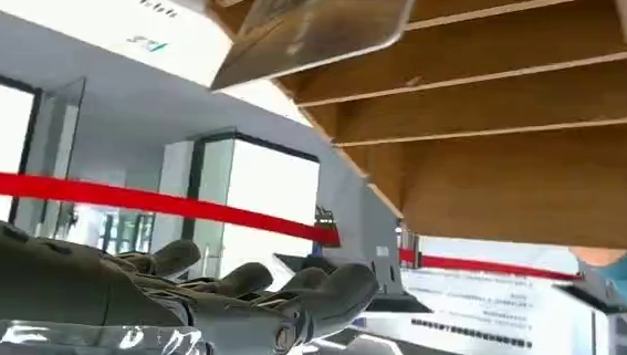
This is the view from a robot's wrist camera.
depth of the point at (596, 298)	3174 millimetres.
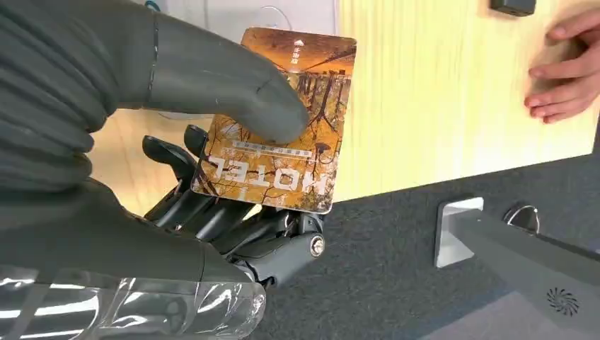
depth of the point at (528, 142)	372 millimetres.
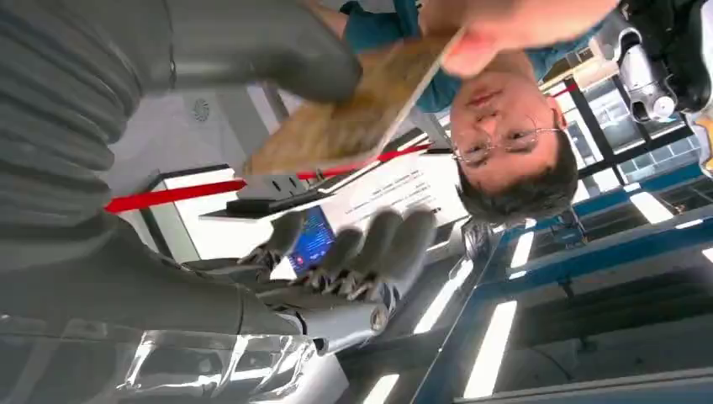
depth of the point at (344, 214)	9132 millimetres.
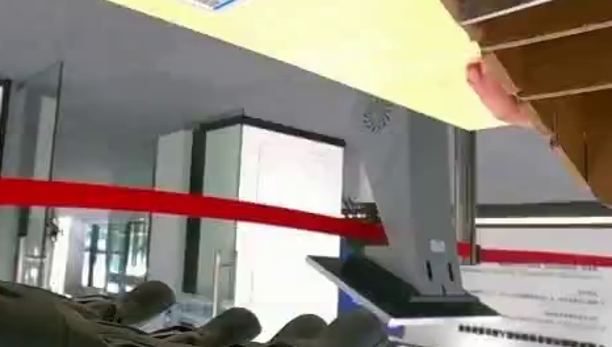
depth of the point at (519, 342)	8038 millimetres.
